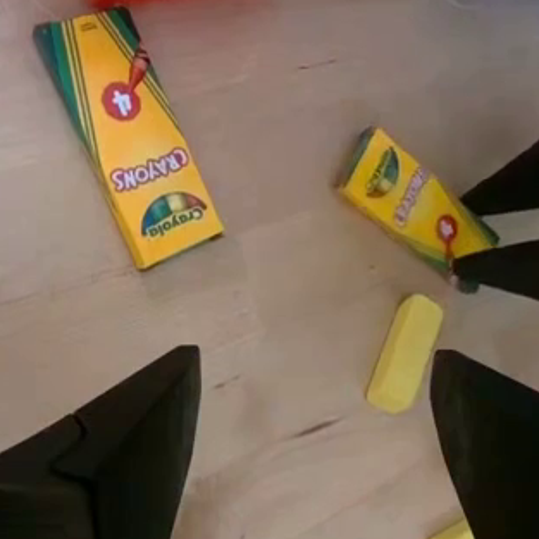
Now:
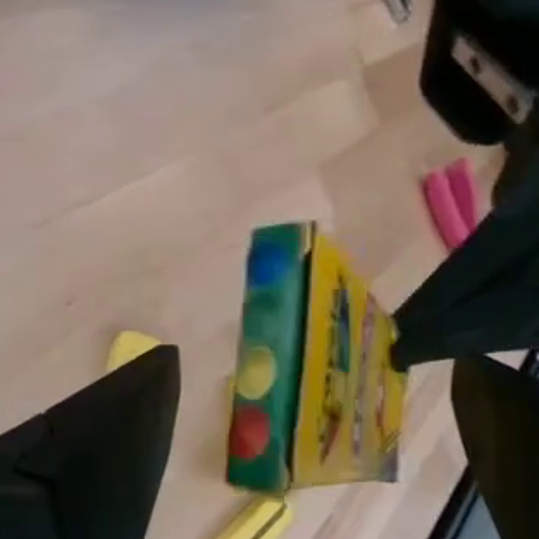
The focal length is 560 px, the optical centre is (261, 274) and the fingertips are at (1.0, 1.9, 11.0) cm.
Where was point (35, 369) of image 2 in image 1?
[336, 314]
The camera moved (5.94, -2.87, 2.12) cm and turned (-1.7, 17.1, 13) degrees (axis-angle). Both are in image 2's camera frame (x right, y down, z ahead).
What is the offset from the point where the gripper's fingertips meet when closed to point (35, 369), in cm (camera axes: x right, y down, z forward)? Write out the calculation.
In image 1: (336, 314)
Lens distortion: small
Corrected for the turn = (336, 314) rotated by (1.7, -17.1, -13) degrees = (174, 299)
Parallax in x = 174 − 35 = 139 px
Pixels from centre = 174 − 261 = -87 px
Depth = (focal length × move right − pixels from centre × move ahead) / parallax = (560 × 5.94 − (-87) × 2.12) / 139 = (3326.4 − (-184.44)) / 139 = 3510.84 / 139 = 25.3 cm
Right of the camera = (x − centre x) × depth / focal length = (35 − 261) × 25.3 / 560 = -10.2 cm
Down from the camera = (y − centre y) × depth / focal length = (369 − 274) × 25.3 / 560 = 4.3 cm
Offset = (right, down, depth) − fingertips = (-10.2, 4.3, 25.3) − (1.0, 1.9, 11.0) = (-11.2, 2.4, 14.3) cm
Between the fingers? no
